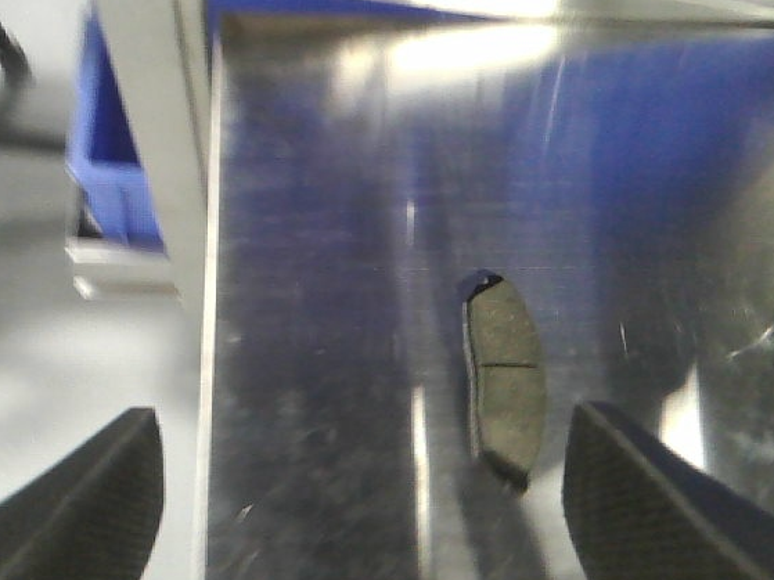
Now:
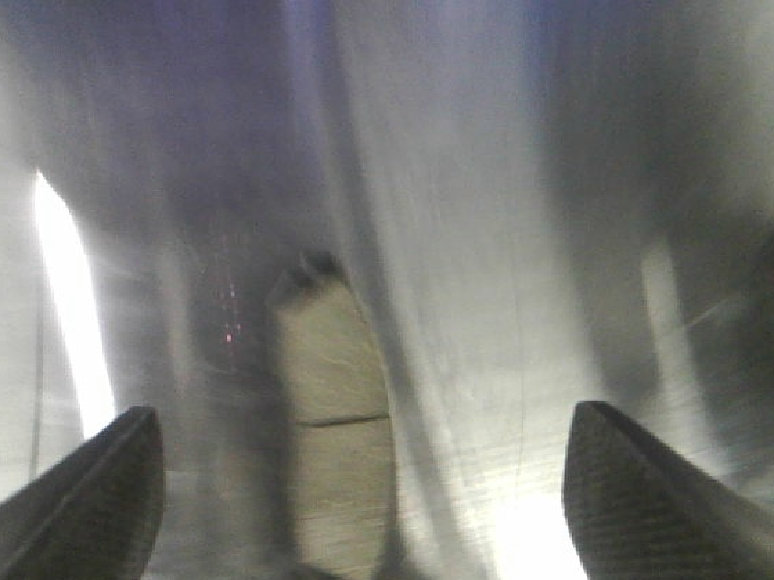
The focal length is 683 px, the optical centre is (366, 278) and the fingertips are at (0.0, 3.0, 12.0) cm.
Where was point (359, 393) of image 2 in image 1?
[520, 349]
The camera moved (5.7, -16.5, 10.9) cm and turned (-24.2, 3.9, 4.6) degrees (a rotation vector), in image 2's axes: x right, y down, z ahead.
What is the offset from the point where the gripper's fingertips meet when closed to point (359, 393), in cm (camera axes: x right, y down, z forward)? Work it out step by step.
Same point in image 1: (520, 349)
Lens distortion: small
Without the rotation = (520, 349) rotated by (24.2, -3.9, -4.6) degrees = (471, 42)
Disparity in y = 42 - 393 = -351 px
Pixels from centre = 42 - 278 = -236 px
Depth = (focal length · move down - pixels from centre · move ahead) / disparity = (683 · (-16.5) - (-236) · 10.9) / (-351) = (-11269.5 - (-2572.4)) / (-351) = -8697.1 / (-351) = 24.8 cm
Right of the camera = (x - centre x) · depth / focal length = (359 - 366) · 24.8 / 683 = -0.3 cm
Down from the camera = (y - centre y) · depth / focal length = (393 - 278) · 24.8 / 683 = 4.2 cm
From the fingertips = (right, down, depth) - fingertips = (-0.3, 4.2, 24.8) - (0.0, 3.0, 12.0) = (-0.3, 1.2, 12.8) cm
Would the fingertips close on that exact spot? no
